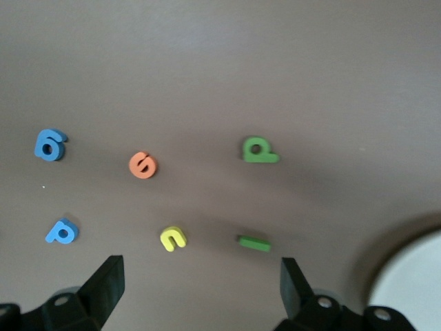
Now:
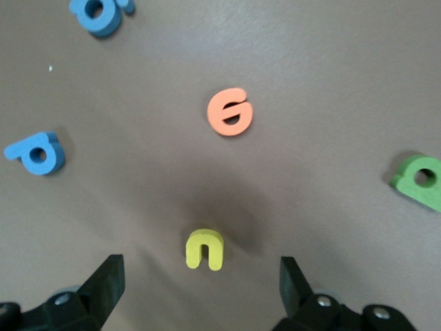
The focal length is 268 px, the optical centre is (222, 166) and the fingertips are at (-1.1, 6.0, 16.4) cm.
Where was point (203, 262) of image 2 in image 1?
[176, 245]
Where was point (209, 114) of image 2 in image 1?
[132, 171]
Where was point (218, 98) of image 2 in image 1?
[132, 162]
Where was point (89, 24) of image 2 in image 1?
[49, 158]
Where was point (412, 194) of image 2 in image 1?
[254, 160]
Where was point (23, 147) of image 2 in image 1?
[54, 233]
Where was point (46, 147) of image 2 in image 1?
[64, 227]
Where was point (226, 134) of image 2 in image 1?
[146, 178]
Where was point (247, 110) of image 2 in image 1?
[149, 161]
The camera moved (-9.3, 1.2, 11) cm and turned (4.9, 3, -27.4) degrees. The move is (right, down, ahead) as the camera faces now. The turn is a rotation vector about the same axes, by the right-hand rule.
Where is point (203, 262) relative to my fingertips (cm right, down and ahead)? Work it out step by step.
Same point in image 1: (176, 245)
Lens distortion: small
Without the rotation = (176, 245) rotated by (-4.9, -3, 27.4) degrees = (122, 236)
Shift in x = 122 − 203 = -81 px
Pixels from centre = 122 − 222 = -100 px
Depth = (focal length × move right − pixels from centre × move ahead) ÷ shift = (268 × (-9.3) − (-100) × 11) ÷ (-81) = (-2492.4 − (-1100)) ÷ (-81) = -1392.4 ÷ (-81) = 17.2 cm
Right of the camera = (x − centre x) × depth ÷ focal length = (203 − 222) × 17.2 ÷ 268 = -1.2 cm
Down from the camera = (y − centre y) × depth ÷ focal length = (262 − 166) × 17.2 ÷ 268 = 6.2 cm
Offset = (right, down, depth) − fingertips = (-1.2, 6.2, 17.2) − (-1.1, 6.0, 16.4) = (-0.1, 0.2, 0.8) cm
Between the fingers? maybe
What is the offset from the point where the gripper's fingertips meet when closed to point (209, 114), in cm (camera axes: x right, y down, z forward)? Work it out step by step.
Same point in image 1: (132, 171)
Lens distortion: small
Without the rotation = (132, 171) rotated by (-4.9, -3, 27.4) degrees = (119, 147)
Shift in x = 119 − 209 = -90 px
Pixels from centre = 119 − 222 = -103 px
Depth = (focal length × move right − pixels from centre × move ahead) ÷ shift = (268 × (-9.3) − (-103) × 11) ÷ (-90) = (-2492.4 − (-1133)) ÷ (-90) = -1359.4 ÷ (-90) = 15.1 cm
Right of the camera = (x − centre x) × depth ÷ focal length = (209 − 222) × 15.1 ÷ 268 = -0.7 cm
Down from the camera = (y − centre y) × depth ÷ focal length = (114 − 166) × 15.1 ÷ 268 = -2.9 cm
Offset = (right, down, depth) − fingertips = (-0.7, -2.9, 15.1) − (-1.1, 6.0, 16.4) = (0.4, -8.9, -1.3) cm
Between the fingers? no
